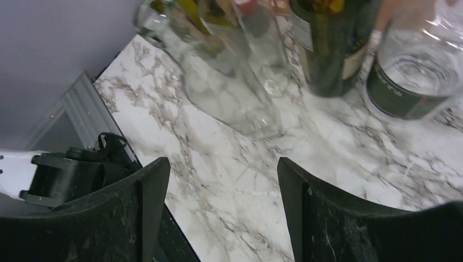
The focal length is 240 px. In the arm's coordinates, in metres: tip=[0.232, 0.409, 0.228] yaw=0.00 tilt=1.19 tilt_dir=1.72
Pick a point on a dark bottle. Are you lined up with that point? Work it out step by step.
Dark bottle: pixel (333, 23)
Going straight down, the gripper lands at: (282, 184)
Offset right in the picture ≈ 0.078 m
Offset up in the picture ≈ 0.108 m
Picture right, in the arm's axes = (cos(yaw), sin(yaw)) = (cos(0.00), sin(0.00)) = (1.000, 0.000)
Picture up, in the arm's axes = (-sin(yaw), cos(yaw)) = (0.000, 1.000)
Move = offset right * picture right + offset up * picture up = 0.078 * (1.000, 0.000) + 0.108 * (0.000, 1.000) = (0.078, 0.108) m
Goal = tip + move = (0.232, 0.409) + (0.078, 0.108) = (0.310, 0.517) m
Length of the move = sqrt(0.078^2 + 0.108^2) = 0.133 m
Lined up (within 0.02 m)? 0.133 >= 0.02, so no
